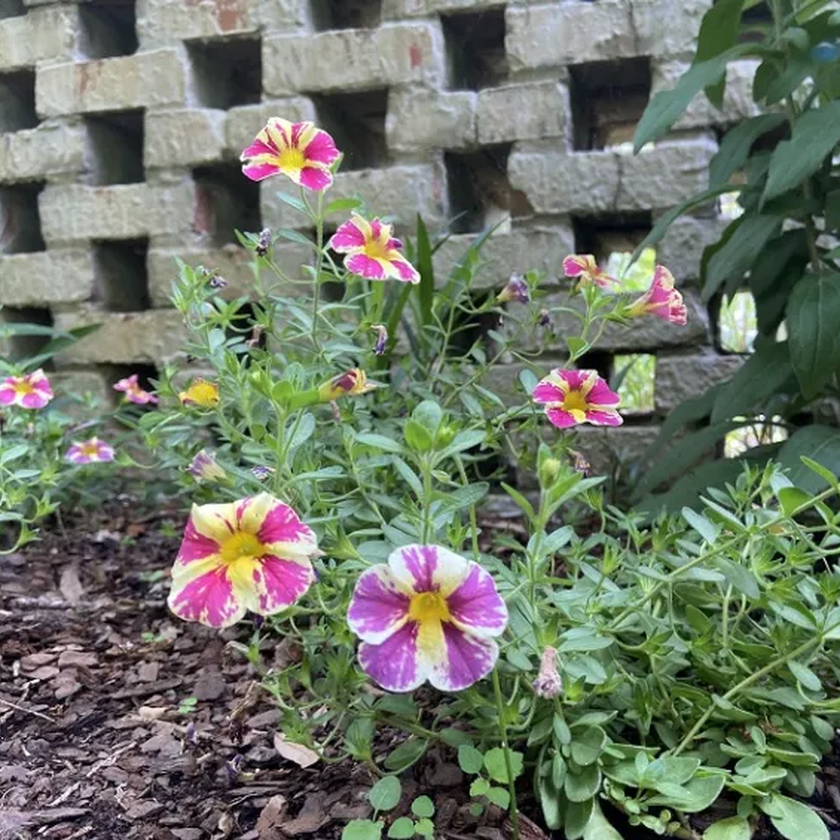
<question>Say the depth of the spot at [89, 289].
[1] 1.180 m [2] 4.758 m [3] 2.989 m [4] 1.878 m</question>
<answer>1</answer>
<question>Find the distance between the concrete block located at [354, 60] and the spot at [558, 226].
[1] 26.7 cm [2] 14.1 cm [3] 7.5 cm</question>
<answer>1</answer>
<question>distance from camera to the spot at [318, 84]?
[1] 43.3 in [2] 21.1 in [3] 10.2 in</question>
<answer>1</answer>
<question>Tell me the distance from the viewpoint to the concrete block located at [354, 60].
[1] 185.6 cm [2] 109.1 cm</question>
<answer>2</answer>
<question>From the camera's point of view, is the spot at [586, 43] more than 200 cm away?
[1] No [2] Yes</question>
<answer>1</answer>
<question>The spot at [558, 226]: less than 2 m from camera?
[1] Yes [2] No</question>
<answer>1</answer>
